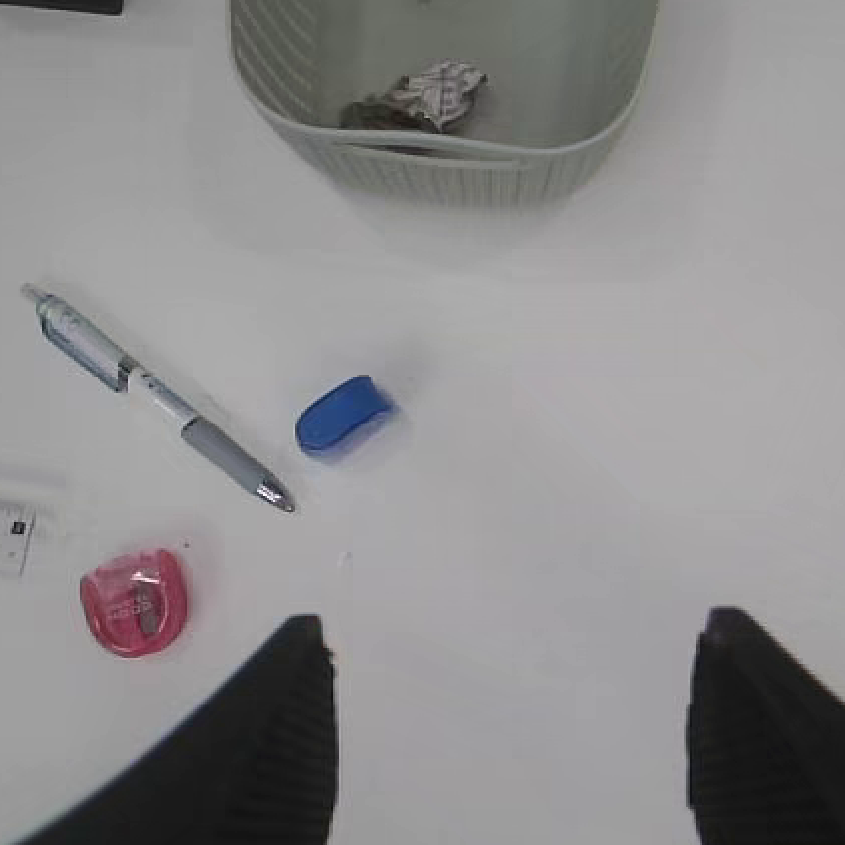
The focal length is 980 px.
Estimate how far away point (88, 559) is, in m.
0.412
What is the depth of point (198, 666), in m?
0.407
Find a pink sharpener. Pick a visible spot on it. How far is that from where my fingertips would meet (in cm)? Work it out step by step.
Where the fingertips would meet: pixel (506, 640), depth ~ 12.1 cm
Pink sharpener: pixel (134, 596), depth ~ 39.5 cm
Forward = object depth - fingertip depth = 39.5 - 12.1 = 27.4 cm
Right of the fingertips ~ -15.2 cm
Down from the fingertips ~ 3.9 cm
Distance = sqrt(forward**2 + right**2 + down**2) = sqrt(27.4**2 + (-15.2)**2 + 3.9**2) = 31.6 cm
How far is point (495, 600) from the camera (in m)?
0.412
